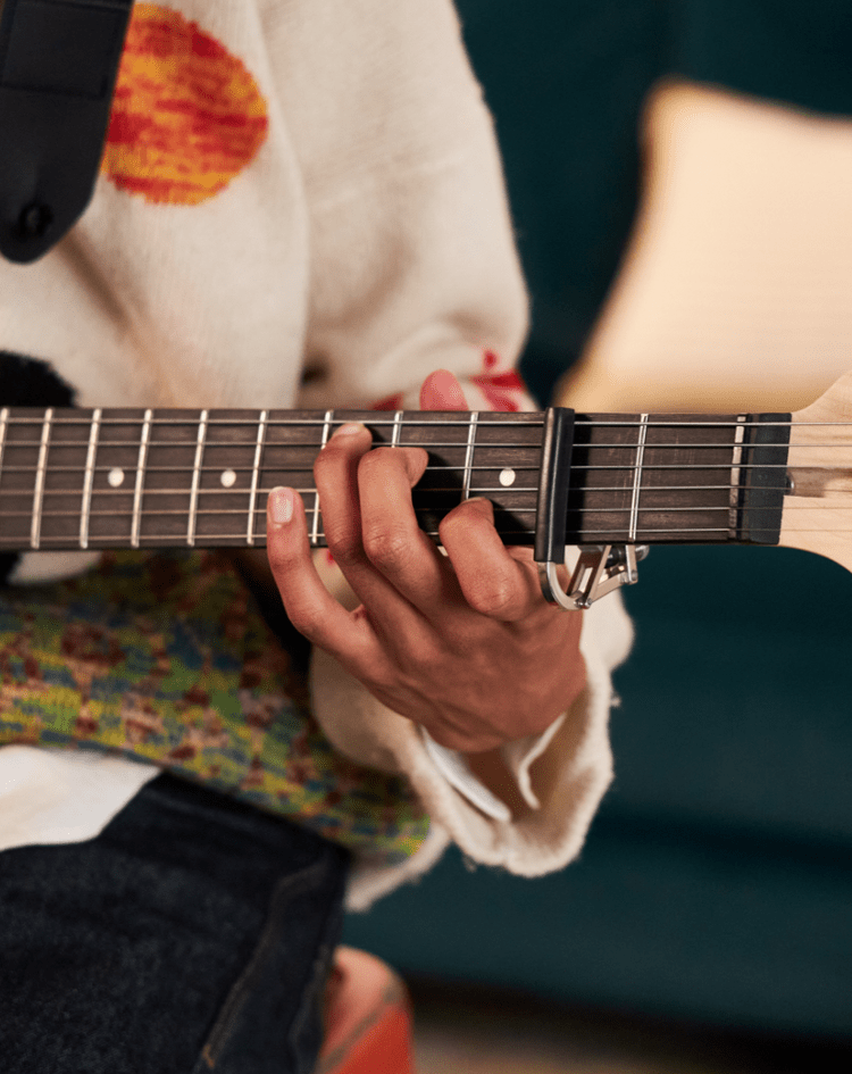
Input: distance from camera to the fret wire at (89, 480)? No need to be exact.
Output: 389 mm.
Input: what is distance between point (844, 440) and the fret wire at (89, 480)
No need to be exact.
Output: 250 mm.
Input: camera to point (601, 751) distance pls
No need to be exact.
Output: 378 mm.
Input: how much further back is point (598, 88) compared to point (844, 440)
No need to be exact.
Output: 165 mm.
Input: Could you estimate how far point (542, 819) is from the camera? No need to be exact.
Output: 397 mm.
Input: dist point (542, 819) to point (598, 88)? No need to be exact.
Output: 297 mm.
